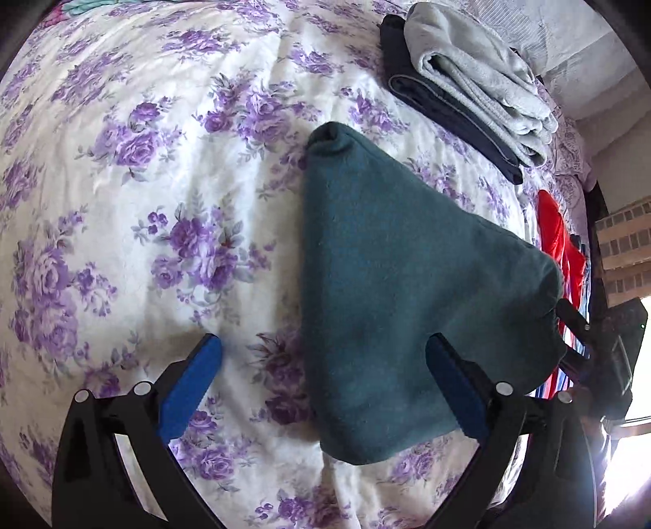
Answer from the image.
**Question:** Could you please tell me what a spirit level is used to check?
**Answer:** Whether a surface is level or plumb

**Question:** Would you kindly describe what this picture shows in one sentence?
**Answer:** A gripper reaches toward a folded dark green piece of fabric on a purple-flowered bedspread, with a small stack of grey and dark folded fabric and some red fabric nearby.

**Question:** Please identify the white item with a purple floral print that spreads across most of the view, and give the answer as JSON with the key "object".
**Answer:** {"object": "bedspread"}

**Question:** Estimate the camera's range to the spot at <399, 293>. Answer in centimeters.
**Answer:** Somewhere near 12.6 cm.

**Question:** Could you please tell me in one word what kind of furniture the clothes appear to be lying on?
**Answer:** Bed

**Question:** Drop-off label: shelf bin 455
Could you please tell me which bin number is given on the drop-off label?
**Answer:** Bin 455

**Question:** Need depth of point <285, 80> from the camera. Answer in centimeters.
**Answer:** I'd say 14.2 cm.

